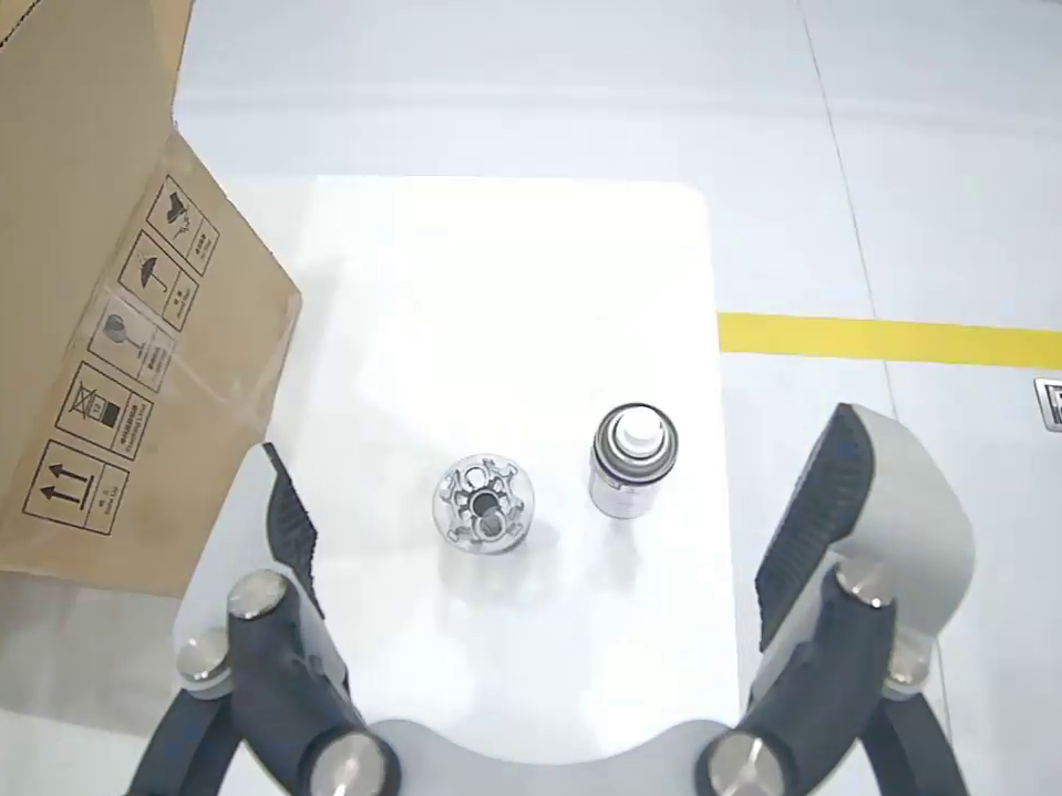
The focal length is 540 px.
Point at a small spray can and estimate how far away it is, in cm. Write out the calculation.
Location: (630, 461)
Opposite edges: (590, 459), (674, 463)
Size in pixels = sqrt((674 - 590)^2 + (463 - 459)^2) = 84 px
Physical size ≈ 4.3 cm
Distance = focal length * physical size / size in pixels = 540 * 4.3 / 84 = 27.6 cm
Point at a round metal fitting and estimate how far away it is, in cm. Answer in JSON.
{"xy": [481, 506], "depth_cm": 30.2}
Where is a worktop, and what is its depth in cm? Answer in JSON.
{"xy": [504, 279], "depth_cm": 42.7}
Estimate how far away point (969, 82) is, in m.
1.505
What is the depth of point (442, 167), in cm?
133.4
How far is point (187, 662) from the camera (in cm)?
7.6
